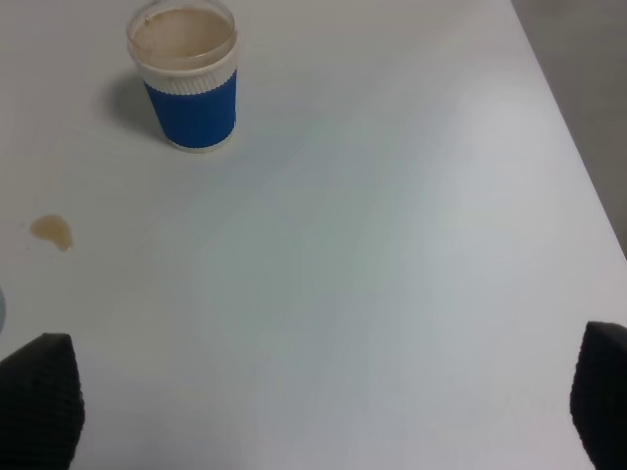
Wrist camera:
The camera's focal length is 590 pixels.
Query: So how far away from us is pixel (502, 282) in this picture (centimeters)? Number only.
Result: 39.3
Query: What's the camera depth reading for pixel (607, 224) (centimeters)? Number only.
Result: 42.6
Query: Compute the depth of the worktop seen at (372, 245) in camera coordinates. (Unit: centimeters) Number only.
Result: 41.0
